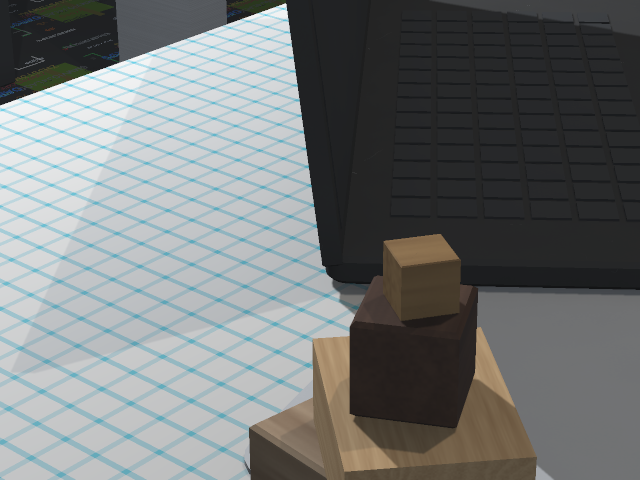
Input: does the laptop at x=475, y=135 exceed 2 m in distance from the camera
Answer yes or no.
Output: no
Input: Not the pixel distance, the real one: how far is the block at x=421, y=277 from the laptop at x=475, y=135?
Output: about 0.311 m
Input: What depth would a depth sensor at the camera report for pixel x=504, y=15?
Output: about 0.898 m
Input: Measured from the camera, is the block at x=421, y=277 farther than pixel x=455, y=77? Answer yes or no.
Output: no
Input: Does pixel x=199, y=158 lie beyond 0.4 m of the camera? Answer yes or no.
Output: yes
